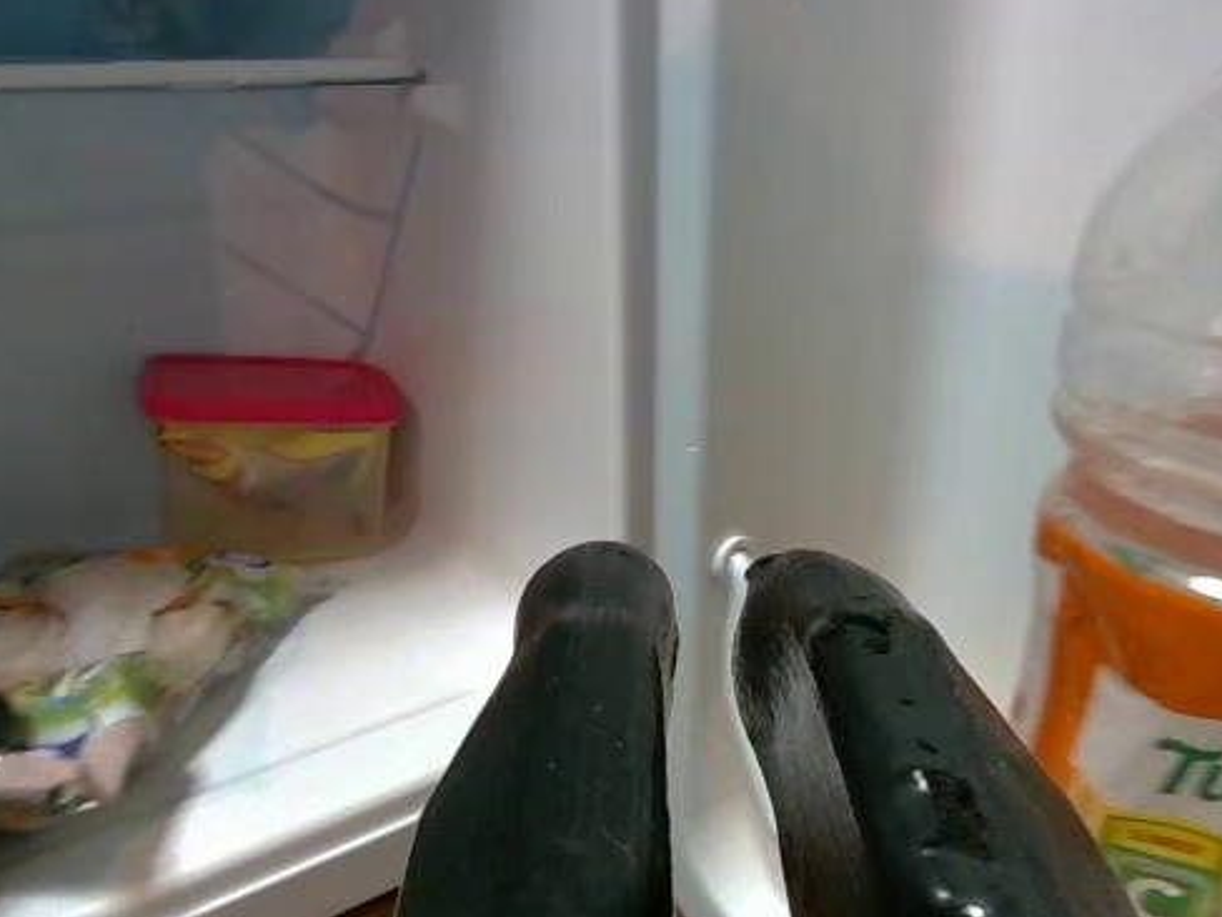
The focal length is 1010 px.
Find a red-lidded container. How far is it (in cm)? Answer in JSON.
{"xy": [271, 444], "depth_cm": 40.2}
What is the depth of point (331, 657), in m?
0.346
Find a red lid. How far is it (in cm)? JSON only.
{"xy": [244, 389], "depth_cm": 40.9}
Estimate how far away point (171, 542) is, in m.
0.409
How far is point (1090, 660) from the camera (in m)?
0.144
